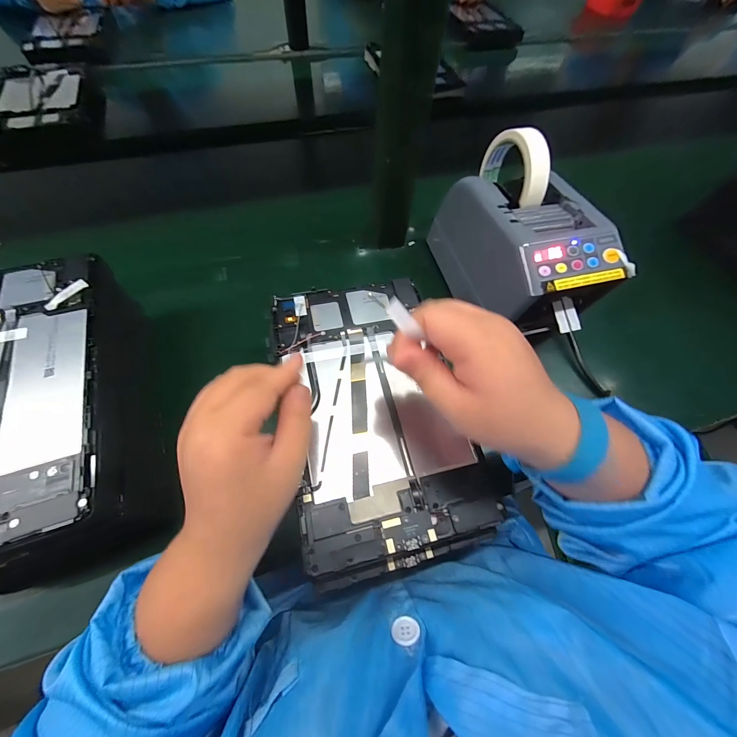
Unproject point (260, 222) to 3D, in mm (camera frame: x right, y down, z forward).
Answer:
(-161, -217, 462)

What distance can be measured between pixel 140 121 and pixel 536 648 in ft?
4.105

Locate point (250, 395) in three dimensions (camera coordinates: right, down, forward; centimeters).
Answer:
(-6.7, 1.5, 17.7)

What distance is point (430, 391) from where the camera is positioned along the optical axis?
0.178 m

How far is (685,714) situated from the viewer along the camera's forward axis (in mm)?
138

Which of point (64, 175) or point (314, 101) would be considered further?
point (314, 101)

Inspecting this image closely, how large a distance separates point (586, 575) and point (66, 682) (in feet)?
1.056

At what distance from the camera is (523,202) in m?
0.320

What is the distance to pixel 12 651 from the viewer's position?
10.69 inches

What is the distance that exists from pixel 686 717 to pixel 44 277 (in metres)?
0.506

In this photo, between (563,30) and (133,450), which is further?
(563,30)

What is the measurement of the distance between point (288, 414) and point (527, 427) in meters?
0.140

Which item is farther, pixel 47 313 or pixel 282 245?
pixel 282 245

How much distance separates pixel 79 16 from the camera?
0.765 m

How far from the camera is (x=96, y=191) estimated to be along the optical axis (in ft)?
1.586

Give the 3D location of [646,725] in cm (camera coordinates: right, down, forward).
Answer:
(12.6, 16.2, 14.1)

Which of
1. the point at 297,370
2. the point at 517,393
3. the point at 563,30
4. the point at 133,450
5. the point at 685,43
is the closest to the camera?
the point at 517,393

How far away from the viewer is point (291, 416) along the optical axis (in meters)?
0.194

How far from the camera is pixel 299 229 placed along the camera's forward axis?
460mm

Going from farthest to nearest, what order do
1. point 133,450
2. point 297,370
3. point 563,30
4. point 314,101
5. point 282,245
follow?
point 563,30 > point 314,101 > point 282,245 > point 133,450 > point 297,370

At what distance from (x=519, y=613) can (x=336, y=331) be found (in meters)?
0.248

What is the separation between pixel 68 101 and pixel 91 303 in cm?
63.7

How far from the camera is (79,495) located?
0.196 m
